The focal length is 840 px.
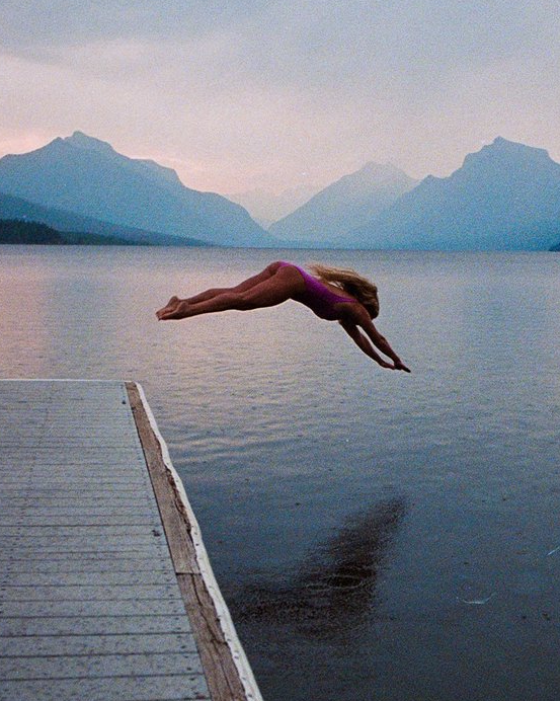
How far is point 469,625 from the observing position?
8.95m

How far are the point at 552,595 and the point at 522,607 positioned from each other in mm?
526

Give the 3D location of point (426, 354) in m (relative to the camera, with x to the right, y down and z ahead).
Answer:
(5.29, 0.13, 29.96)

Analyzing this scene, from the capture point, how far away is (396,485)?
13.8m

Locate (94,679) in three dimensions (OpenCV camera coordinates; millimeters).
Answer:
(-1033, 1845, 4975)

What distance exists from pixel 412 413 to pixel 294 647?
37.8 ft

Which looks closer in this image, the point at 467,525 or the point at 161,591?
the point at 161,591

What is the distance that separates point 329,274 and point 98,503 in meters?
4.02

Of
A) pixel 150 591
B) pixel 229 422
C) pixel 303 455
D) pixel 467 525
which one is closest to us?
pixel 150 591

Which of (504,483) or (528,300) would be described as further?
(528,300)

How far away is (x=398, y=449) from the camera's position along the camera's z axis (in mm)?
16189

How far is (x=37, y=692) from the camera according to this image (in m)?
4.84

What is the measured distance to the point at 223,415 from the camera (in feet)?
62.9

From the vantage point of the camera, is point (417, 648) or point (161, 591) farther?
point (417, 648)

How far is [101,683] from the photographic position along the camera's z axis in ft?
16.2

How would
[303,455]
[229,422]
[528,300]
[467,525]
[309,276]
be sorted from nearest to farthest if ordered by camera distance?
[309,276], [467,525], [303,455], [229,422], [528,300]

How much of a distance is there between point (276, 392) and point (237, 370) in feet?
13.1

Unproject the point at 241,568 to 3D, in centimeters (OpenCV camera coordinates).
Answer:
(-45, 263, 1043)

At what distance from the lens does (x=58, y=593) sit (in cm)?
617

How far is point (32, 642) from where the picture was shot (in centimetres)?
542

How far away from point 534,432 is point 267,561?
895 centimetres

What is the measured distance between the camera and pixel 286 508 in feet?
41.4

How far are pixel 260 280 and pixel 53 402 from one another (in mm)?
5006
